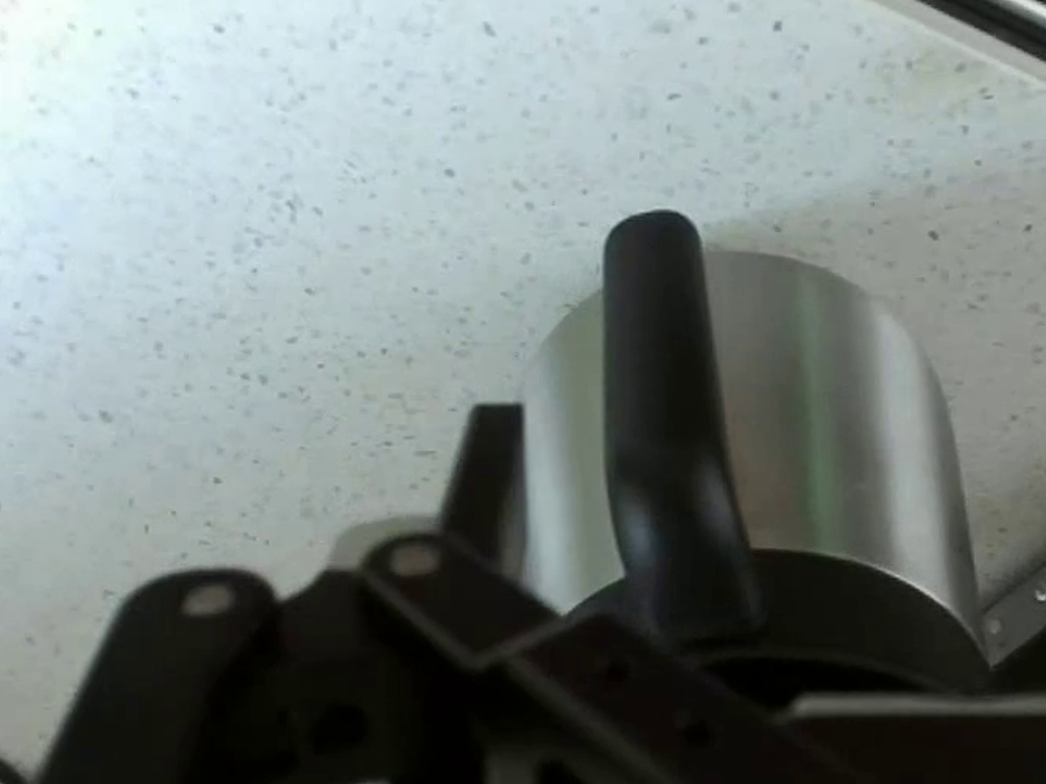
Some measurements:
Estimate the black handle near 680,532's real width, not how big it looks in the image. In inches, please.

1.1 inches

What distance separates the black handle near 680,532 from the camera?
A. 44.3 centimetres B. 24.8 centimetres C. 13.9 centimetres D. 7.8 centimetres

B

